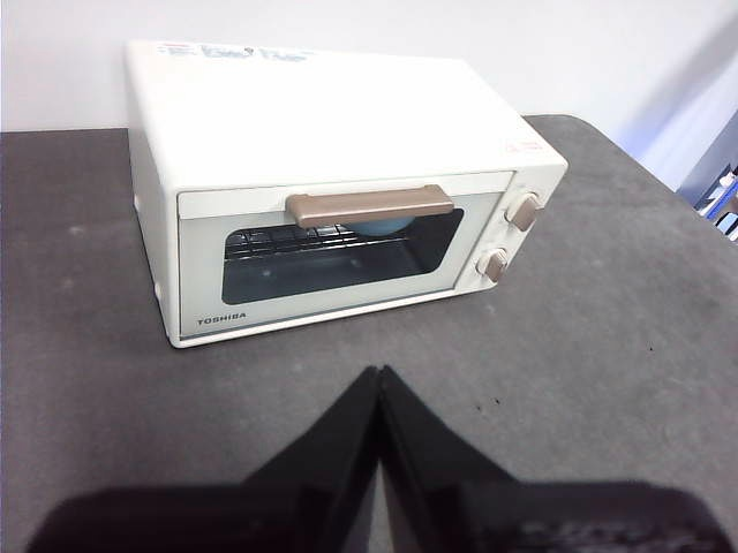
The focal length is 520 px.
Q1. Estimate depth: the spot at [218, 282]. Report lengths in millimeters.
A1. About 425 mm.

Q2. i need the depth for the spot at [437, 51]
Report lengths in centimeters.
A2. About 83.4 cm.

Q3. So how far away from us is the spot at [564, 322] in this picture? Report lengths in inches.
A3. About 25.7 in.

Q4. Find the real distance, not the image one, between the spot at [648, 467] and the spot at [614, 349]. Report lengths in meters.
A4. About 0.151 m.

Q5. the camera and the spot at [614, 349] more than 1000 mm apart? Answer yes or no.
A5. No.

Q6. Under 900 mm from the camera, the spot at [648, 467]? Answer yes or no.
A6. Yes.

